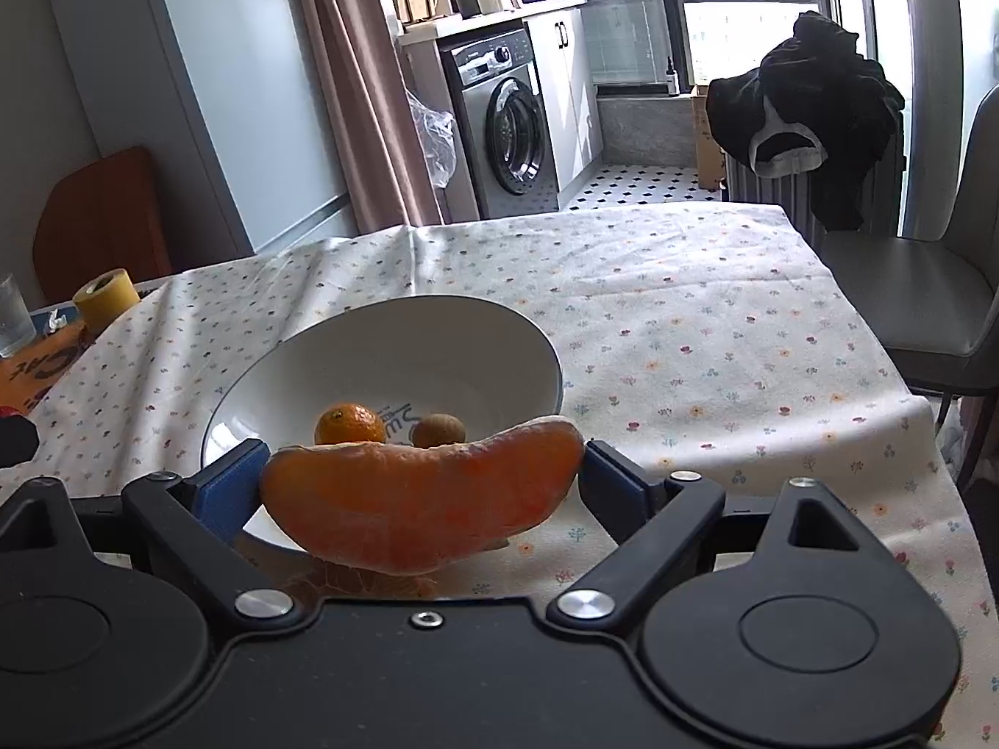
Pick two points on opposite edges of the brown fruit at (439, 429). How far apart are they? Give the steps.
Actual size: about 2.8 cm
Opposite edges: (410, 434), (463, 425)
Size in pixels = sqrt((463 - 410)^2 + (434 - 425)^2) = 54 px
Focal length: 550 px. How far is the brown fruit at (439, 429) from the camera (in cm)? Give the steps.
Distance = focal length * actual size / size in pixels = 550 * 2.8 / 54 = 28.5 cm
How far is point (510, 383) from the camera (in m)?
0.30
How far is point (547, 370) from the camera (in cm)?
28.1
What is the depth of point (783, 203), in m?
1.00
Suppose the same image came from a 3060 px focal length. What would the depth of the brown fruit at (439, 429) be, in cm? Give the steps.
Distance = focal length * actual size / size in pixels = 3060 * 2.8 / 54 = 158.7 cm
